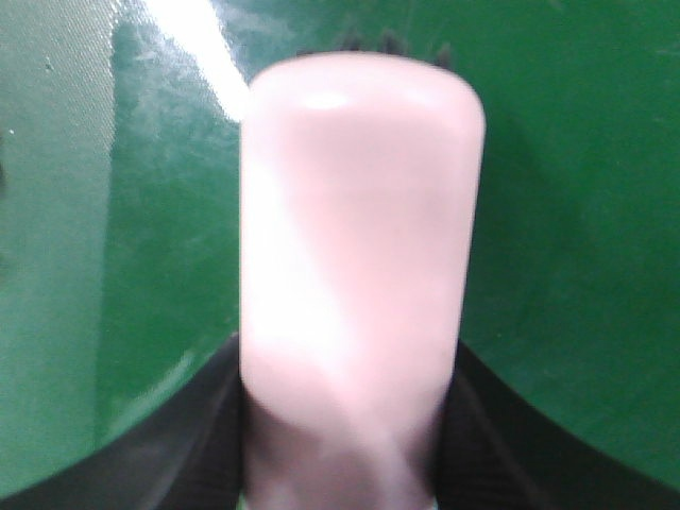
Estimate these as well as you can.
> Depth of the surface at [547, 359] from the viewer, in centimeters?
21.3 centimeters
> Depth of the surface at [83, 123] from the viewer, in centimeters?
20.2 centimeters
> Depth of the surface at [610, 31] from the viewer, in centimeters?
18.1 centimeters
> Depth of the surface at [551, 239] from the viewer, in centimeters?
20.0 centimeters
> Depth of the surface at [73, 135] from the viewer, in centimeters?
20.4 centimeters
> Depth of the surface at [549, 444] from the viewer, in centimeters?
7.6 centimeters
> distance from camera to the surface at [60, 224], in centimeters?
21.4 centimeters
